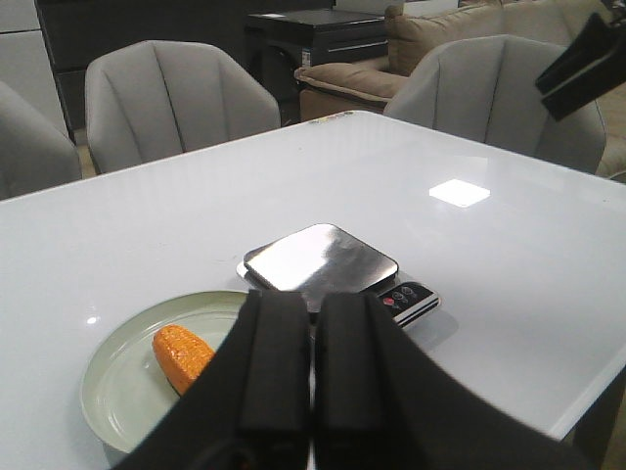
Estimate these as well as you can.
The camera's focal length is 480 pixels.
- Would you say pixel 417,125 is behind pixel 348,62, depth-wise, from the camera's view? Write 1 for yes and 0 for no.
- 0
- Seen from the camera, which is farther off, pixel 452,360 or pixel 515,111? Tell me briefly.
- Pixel 515,111, I'd say.
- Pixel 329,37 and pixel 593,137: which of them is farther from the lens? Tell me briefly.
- Pixel 329,37, I'd say.
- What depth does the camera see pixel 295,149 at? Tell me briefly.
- About 973 millimetres from the camera.
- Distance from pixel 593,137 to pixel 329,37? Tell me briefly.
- Close to 1309 millimetres.
